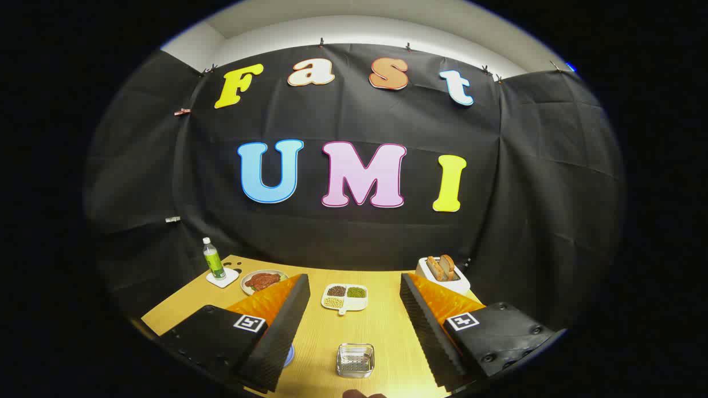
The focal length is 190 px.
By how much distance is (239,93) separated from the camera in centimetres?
74.5

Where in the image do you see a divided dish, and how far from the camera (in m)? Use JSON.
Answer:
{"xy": [345, 298], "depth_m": 0.561}

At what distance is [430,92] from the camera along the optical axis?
0.79 m

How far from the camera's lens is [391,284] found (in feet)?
2.19

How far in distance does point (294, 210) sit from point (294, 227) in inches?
3.67

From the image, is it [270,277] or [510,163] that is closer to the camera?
[270,277]

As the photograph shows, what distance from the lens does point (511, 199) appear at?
76.8 centimetres

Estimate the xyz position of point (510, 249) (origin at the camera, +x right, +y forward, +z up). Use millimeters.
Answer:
(853, 722, -308)

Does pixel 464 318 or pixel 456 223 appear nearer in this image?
pixel 464 318

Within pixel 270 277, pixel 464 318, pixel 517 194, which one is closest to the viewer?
pixel 464 318

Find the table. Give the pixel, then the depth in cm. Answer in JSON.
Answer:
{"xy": [317, 334], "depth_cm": 38.5}

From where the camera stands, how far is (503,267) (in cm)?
72.7

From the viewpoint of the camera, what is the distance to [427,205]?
84.3 centimetres

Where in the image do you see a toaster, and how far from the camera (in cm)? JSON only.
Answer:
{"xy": [457, 284], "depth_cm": 40.3}

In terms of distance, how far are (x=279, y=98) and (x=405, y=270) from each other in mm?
1192

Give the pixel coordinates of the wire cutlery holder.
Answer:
[355, 360]

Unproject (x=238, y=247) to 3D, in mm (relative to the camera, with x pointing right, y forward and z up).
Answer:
(-642, 871, -305)

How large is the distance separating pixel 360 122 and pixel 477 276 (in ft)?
3.91

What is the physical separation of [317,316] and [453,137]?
106.2 centimetres

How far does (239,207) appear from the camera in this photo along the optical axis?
2.684ft

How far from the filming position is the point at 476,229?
0.88m
